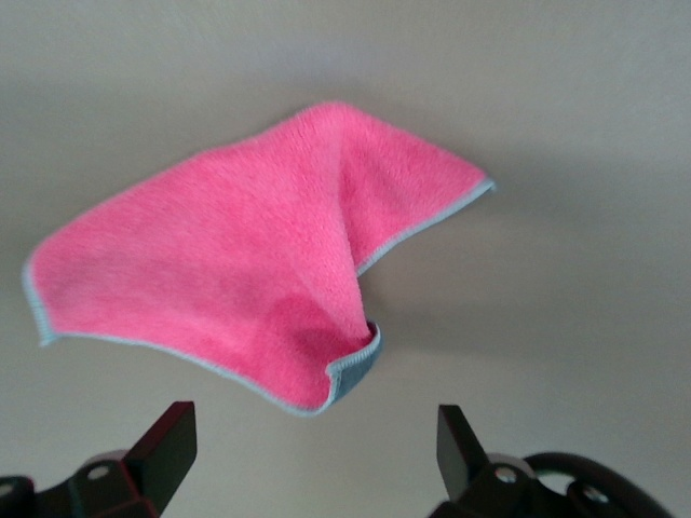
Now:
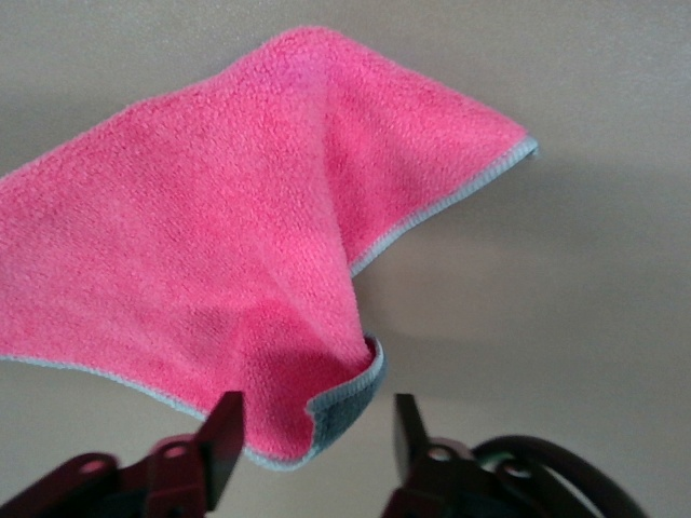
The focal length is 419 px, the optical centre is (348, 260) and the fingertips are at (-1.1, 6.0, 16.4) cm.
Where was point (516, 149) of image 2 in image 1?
[477, 187]
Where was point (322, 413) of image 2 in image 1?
[337, 373]
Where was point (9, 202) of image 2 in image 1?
[108, 222]
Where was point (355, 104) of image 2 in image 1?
[362, 154]
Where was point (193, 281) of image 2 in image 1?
[239, 279]
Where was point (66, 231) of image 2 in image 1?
[146, 242]
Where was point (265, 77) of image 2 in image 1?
[299, 140]
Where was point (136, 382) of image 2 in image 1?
[191, 355]
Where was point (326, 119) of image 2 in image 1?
[341, 164]
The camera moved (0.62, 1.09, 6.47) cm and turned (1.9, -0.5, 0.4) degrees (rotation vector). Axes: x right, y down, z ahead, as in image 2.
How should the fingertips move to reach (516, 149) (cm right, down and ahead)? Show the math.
In image 1: (477, 187)
Lens distortion: small
Corrected for the turn = (477, 187) rotated by (-1.9, 0.5, -0.4) degrees = (480, 200)
Disparity in y = 200 - 149 = 51 px
Pixels from centre = 200 - 260 = -60 px
Depth = (focal length * move down - pixels from centre * move ahead) / disparity = (419 * 1.09 - (-60) * 6.47) / 51 = (456.71 - (-388.2)) / 51 = 844.91 / 51 = 16.6 cm
Right of the camera = (x - centre x) * depth / focal length = (516 - 348) * 16.6 / 419 = 6.7 cm
Down from the camera = (y - centre y) * depth / focal length = (149 - 260) * 16.6 / 419 = -4.4 cm
From the fingertips = (right, down, depth) - fingertips = (6.7, -4.4, 16.6) - (-1.1, 6.0, 16.4) = (7.8, -10.4, 0.2) cm
Is that point where the fingertips would close? no
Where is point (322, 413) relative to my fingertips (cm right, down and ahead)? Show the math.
In image 1: (337, 373)
Lens distortion: small
Corrected for the turn = (337, 373) rotated by (-1.9, 0.5, -0.4) degrees = (341, 388)
Disparity in y = 388 - 413 = -25 px
Pixels from centre = 388 - 260 = 128 px
Depth = (focal length * move down - pixels from centre * move ahead) / disparity = (419 * 1.09 - 128 * 6.47) / (-25) = (456.71 - 828.16) / (-25) = -371.45 / (-25) = 14.9 cm
Right of the camera = (x - centre x) * depth / focal length = (322 - 348) * 14.9 / 419 = -0.9 cm
Down from the camera = (y - centre y) * depth / focal length = (413 - 260) * 14.9 / 419 = 5.4 cm
From the fingertips = (right, down, depth) - fingertips = (-0.9, 5.4, 14.9) - (-1.1, 6.0, 16.4) = (0.2, -0.6, -1.5) cm
Is that point where the fingertips would close? yes
